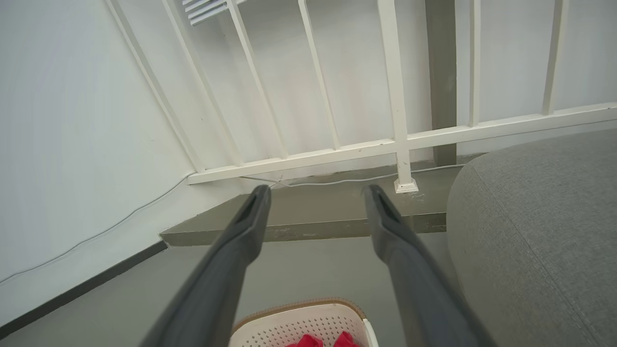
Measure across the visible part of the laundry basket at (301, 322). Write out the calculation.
Real size ~ 24.5 cm
Opposite edges: (239, 322), (369, 322)
Apparent size = 369 - 239 = 130 px
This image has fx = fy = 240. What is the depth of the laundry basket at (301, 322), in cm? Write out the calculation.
Depth = focal length * real size / apparent size = 240 * 24.5 / 130 = 45.2 cm
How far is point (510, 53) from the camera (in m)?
0.709
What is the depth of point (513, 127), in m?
0.623
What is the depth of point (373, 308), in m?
0.549
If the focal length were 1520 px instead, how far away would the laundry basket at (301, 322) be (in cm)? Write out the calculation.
Depth = focal length * real size / apparent size = 1520 * 24.5 / 130 = 286.5 cm
